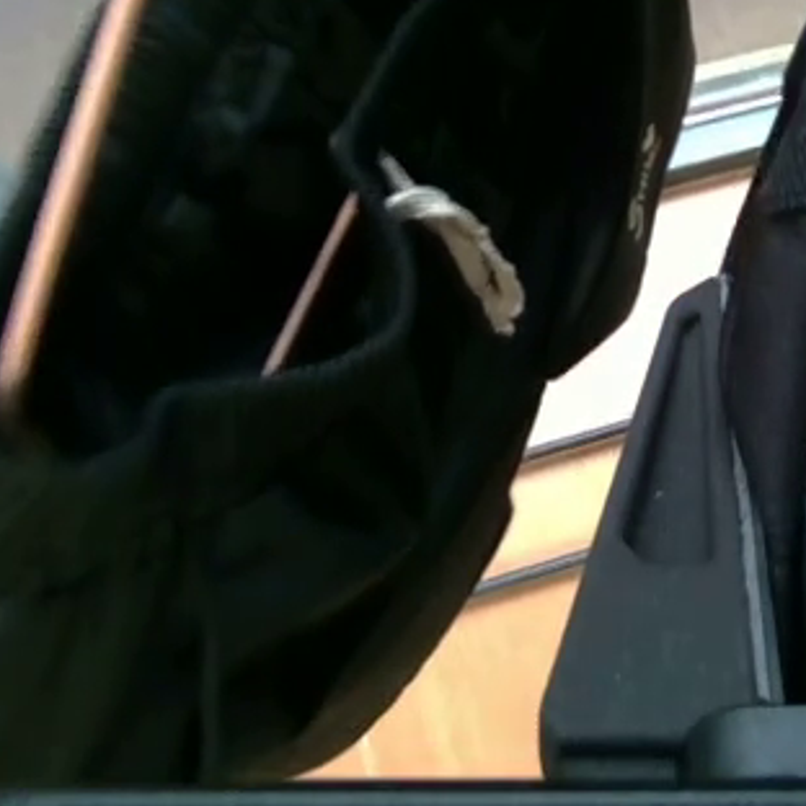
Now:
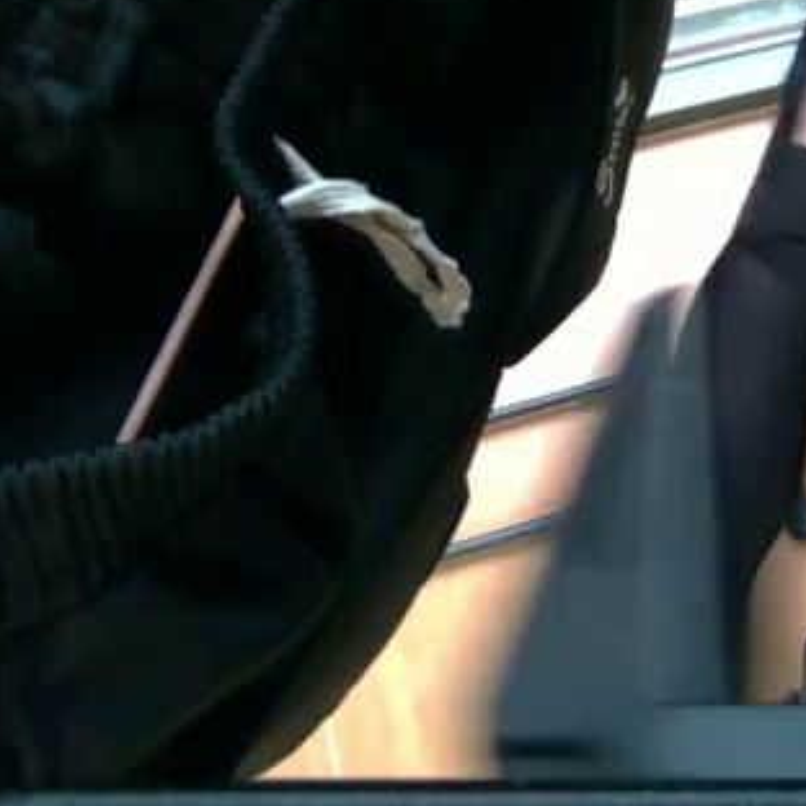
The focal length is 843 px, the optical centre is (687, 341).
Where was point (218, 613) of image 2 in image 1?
[332, 532]
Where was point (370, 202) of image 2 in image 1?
[450, 208]
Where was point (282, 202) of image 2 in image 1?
[386, 204]
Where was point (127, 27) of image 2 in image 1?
[278, 68]
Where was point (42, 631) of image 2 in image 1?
[216, 518]
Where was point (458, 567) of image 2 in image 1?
[490, 603]
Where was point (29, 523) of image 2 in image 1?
[216, 426]
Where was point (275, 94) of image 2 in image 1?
[382, 118]
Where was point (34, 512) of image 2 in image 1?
[220, 418]
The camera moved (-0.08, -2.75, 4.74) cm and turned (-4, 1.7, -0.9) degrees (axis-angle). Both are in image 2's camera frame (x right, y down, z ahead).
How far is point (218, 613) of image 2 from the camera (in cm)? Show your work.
Same point in image 1: (332, 532)
Lens distortion: small
Without the rotation = (332, 532) rotated by (4, -1.7, 0.9) degrees = (305, 467)
Shift in y = 467 - 613 = -146 px
Pixels from centre = 467 - 341 = 126 px
Depth = (focal length * move down - pixels from centre * move ahead) / shift = (843 * (-2.75) - 126 * 4.74) / (-146) = (-2318.25 - 597.24) / (-146) = -2915.49 / (-146) = 20.0 cm
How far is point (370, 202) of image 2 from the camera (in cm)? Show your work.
Same point in image 1: (450, 208)
Lens distortion: small
Without the rotation = (450, 208) rotated by (4, -1.7, 0.9) degrees = (422, 141)
Shift in y = 141 - 202 = -61 px
Pixels from centre = 141 - 341 = -200 px
Depth = (focal length * move down - pixels from centre * move ahead) / shift = (843 * (-2.75) - (-200) * 4.74) / (-61) = (-2318.25 - (-948)) / (-61) = -1370.25 / (-61) = 22.5 cm
